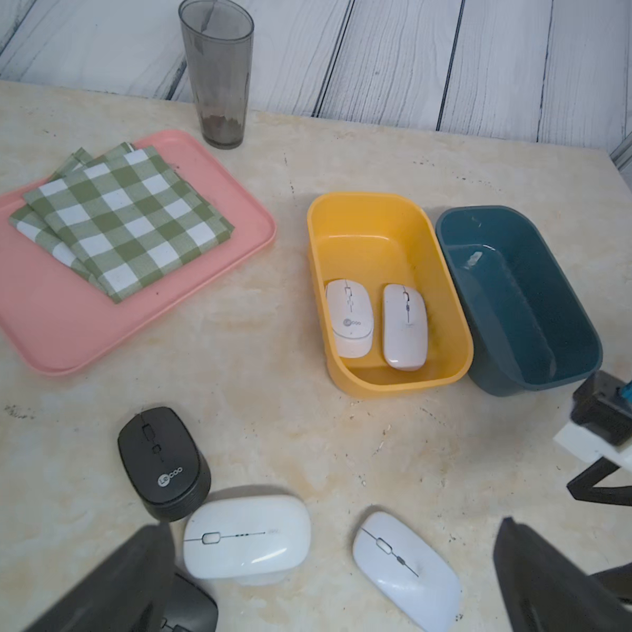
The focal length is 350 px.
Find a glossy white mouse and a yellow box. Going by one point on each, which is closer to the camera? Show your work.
Glossy white mouse: at (247, 536), depth ≈ 30.5 cm
Yellow box: at (373, 244), depth ≈ 48.6 cm
Depths: 30.5 < 48.6
Closer: glossy white mouse
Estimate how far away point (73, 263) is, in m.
0.364
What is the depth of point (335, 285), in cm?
42.0
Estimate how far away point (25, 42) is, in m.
0.438
